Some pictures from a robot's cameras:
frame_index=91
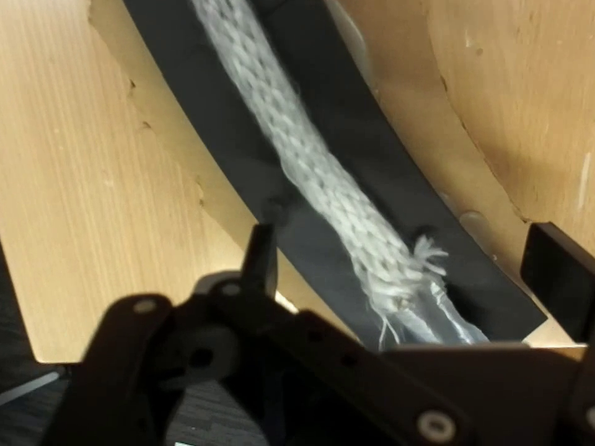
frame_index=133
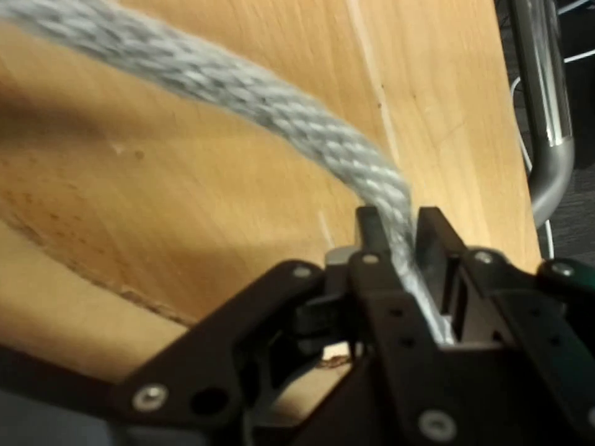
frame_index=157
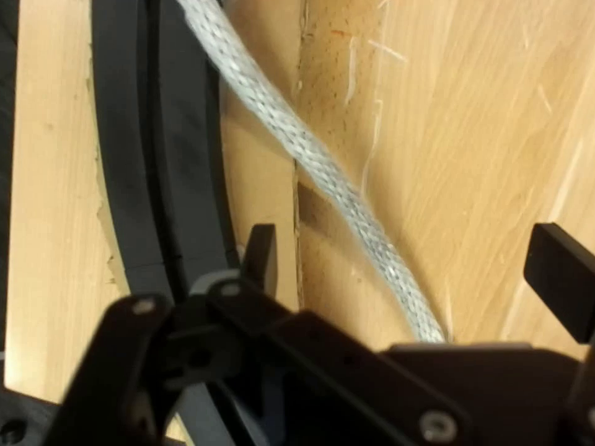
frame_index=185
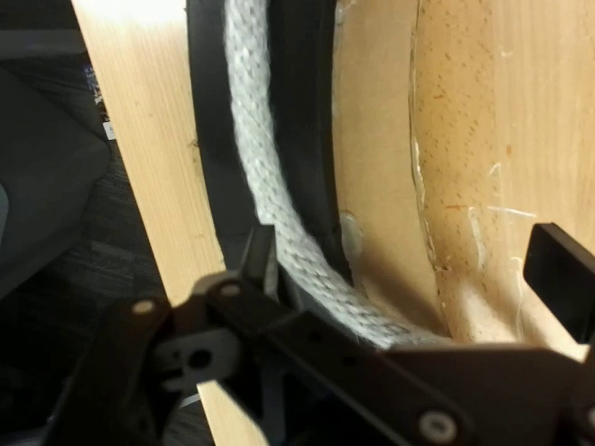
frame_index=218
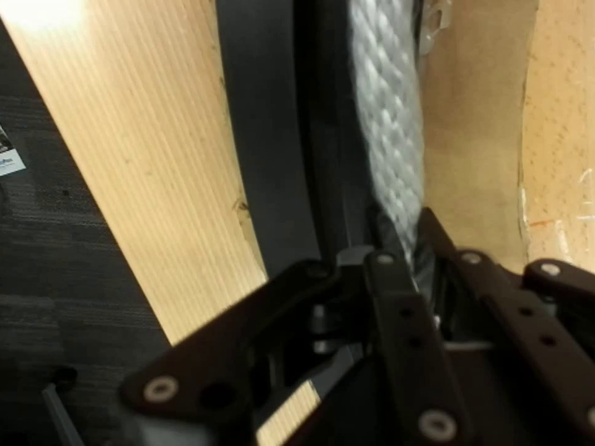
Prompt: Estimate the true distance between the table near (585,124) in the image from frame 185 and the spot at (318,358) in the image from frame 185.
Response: about 0.223 metres

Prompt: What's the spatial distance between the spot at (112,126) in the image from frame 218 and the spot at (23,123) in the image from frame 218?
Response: about 1.089 metres

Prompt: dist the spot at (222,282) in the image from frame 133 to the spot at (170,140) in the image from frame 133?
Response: about 0.066 metres

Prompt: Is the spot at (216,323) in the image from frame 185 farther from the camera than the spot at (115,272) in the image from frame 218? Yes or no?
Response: no

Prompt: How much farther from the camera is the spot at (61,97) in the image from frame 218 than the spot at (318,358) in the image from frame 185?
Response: 0.138 metres

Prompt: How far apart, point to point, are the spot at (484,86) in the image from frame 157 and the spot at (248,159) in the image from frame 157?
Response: about 0.156 metres

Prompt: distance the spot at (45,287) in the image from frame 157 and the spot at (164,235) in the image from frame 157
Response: about 0.176 metres

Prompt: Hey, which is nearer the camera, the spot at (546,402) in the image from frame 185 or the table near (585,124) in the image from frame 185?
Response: the spot at (546,402) in the image from frame 185

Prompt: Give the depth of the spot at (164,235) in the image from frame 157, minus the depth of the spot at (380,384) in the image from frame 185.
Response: 0.187 metres

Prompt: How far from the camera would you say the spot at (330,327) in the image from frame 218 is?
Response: about 0.123 metres

